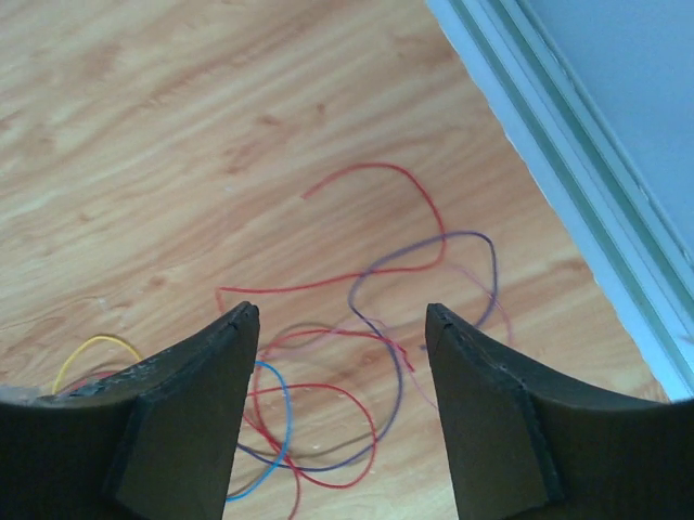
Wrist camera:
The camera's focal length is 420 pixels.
What is the depth value of point [204, 35]? Answer in a sentence. Answer: I'd estimate 329 mm.
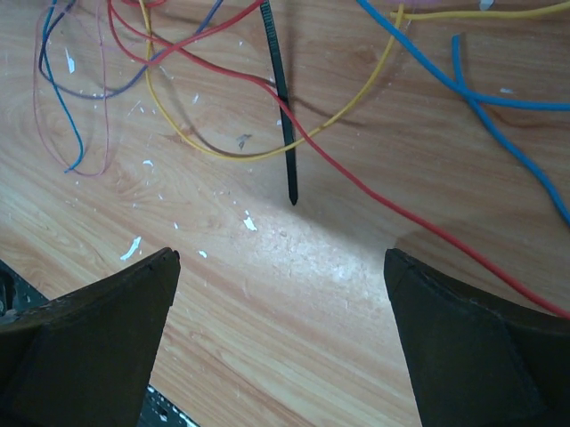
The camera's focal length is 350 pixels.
What is the depth value of point [415, 232]? Answer in a sentence. Answer: I'd estimate 144 mm.
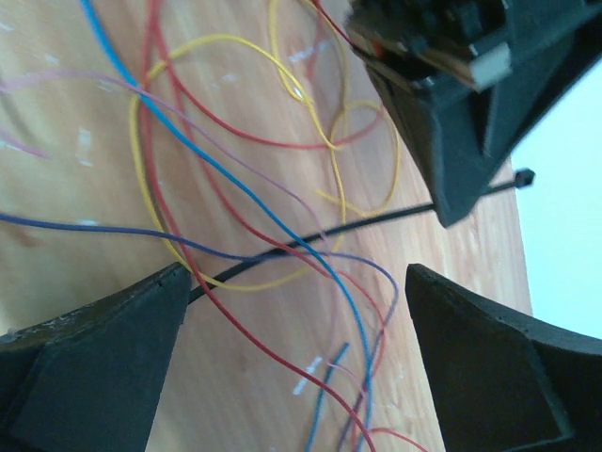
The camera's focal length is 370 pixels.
What is the depth value of point [507, 218]? Answer in a sentence. Answer: I'd estimate 451 mm.
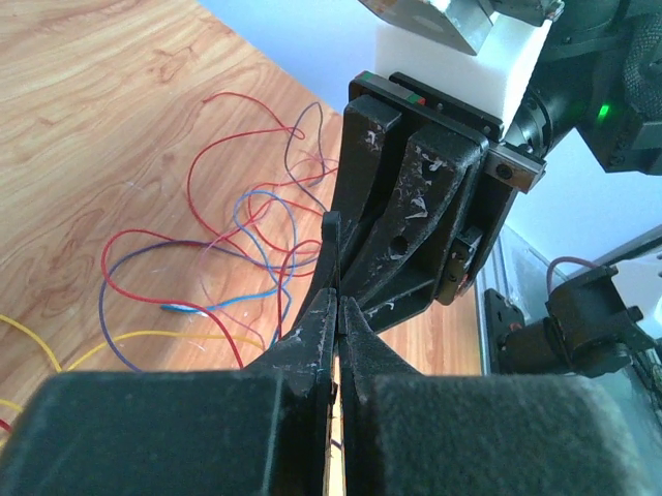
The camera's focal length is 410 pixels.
What is the depth value of point [274, 331]? Answer in a sentence. Answer: I'd estimate 299 mm.
